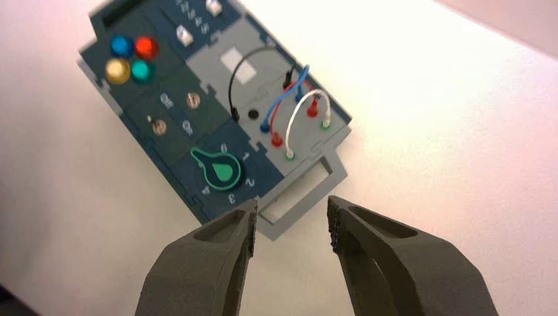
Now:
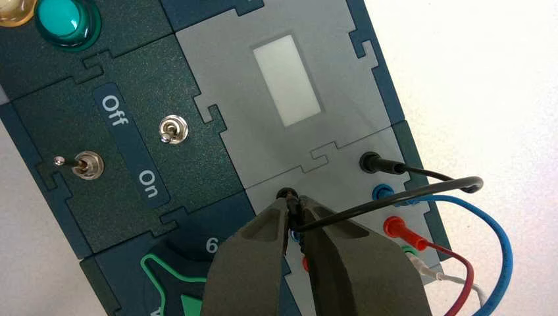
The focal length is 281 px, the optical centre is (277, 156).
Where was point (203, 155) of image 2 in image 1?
[209, 107]
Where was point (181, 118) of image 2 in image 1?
[195, 93]
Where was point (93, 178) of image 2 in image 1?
[162, 133]
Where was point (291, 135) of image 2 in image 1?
[246, 86]
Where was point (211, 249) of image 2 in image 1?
[224, 149]
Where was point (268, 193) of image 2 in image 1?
[244, 116]
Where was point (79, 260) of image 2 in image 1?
[163, 174]
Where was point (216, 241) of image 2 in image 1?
[225, 145]
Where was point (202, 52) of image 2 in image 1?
[198, 65]
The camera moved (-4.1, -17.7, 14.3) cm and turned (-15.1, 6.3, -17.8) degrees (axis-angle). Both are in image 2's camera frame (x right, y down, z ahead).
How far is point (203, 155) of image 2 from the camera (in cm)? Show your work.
Same point in image 1: (209, 107)
Lens distortion: small
Without the rotation = (209, 107) rotated by (15.1, -6.3, 17.8) degrees = (200, -4)
Disparity in y = -4 - 155 = -159 px
Pixels from centre = -4 - 156 = -160 px
Depth = (focal length · move down - pixels from centre · move ahead) / disparity = (281 · (-17.7) - (-160) · 14.3) / (-159) = (-4973.7 - (-2288)) / (-159) = -2685.7 / (-159) = 16.9 cm
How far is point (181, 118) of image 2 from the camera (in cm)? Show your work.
Same point in image 1: (195, 93)
Lens distortion: small
Without the rotation = (195, 93) rotated by (15.1, -6.3, 17.8) degrees = (189, -27)
Disparity in y = -27 - 118 = -145 px
Pixels from centre = -27 - 156 = -183 px
Depth = (focal length · move down - pixels from centre · move ahead) / disparity = (281 · (-17.7) - (-183) · 14.3) / (-145) = (-4973.7 - (-2616.9)) / (-145) = -2356.8 / (-145) = 16.3 cm
